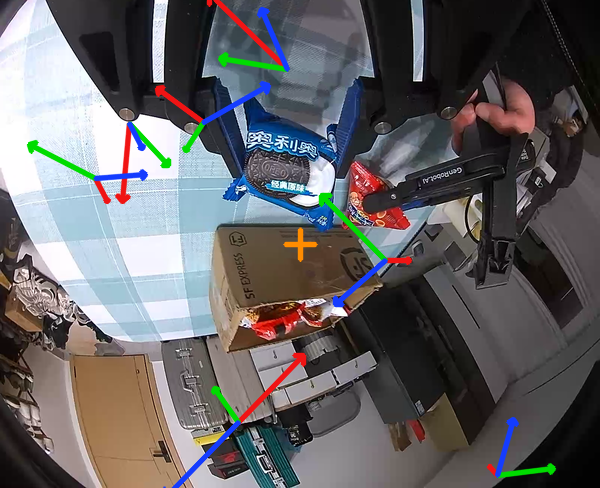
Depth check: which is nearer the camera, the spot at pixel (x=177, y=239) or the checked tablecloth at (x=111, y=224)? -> the checked tablecloth at (x=111, y=224)
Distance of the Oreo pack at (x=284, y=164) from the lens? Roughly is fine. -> 11 cm
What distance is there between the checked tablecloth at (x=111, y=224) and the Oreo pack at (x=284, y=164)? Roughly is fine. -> 23 cm
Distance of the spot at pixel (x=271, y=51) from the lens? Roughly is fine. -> 15 cm
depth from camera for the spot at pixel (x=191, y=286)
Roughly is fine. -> 35 cm
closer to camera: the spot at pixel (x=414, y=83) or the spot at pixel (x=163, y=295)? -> the spot at pixel (x=414, y=83)
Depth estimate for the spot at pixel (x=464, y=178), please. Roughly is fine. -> 15 cm
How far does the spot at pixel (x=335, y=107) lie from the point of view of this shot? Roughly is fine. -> 21 cm
